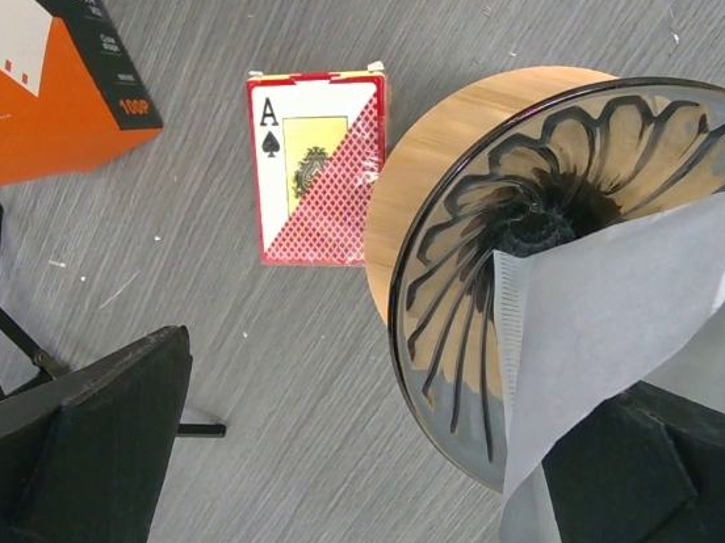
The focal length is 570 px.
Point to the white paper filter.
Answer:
[661,295]

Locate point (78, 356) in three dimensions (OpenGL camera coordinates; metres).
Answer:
(-0.175, -0.052, -0.348)

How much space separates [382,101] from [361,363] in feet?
0.471

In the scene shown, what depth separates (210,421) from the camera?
1.137 feet

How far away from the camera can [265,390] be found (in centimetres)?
33.4

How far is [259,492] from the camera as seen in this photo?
0.355m

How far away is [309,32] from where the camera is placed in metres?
0.275

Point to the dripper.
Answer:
[451,295]

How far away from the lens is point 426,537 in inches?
13.62

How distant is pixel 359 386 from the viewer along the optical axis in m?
0.324

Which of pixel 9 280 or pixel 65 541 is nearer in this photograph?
pixel 65 541

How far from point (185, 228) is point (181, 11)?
0.365 ft

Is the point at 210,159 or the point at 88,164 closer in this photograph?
the point at 88,164

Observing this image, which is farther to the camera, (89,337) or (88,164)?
(89,337)

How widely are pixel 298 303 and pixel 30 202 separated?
165mm

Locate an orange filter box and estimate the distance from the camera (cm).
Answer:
[30, 99], 20.7 cm

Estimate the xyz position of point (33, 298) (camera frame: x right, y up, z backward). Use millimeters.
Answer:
(-199, -16, -341)

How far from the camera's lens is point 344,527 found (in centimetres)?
35.3

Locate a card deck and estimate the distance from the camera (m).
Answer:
(317,164), 0.272 m

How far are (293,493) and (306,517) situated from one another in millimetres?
19

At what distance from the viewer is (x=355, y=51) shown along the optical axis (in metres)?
0.274
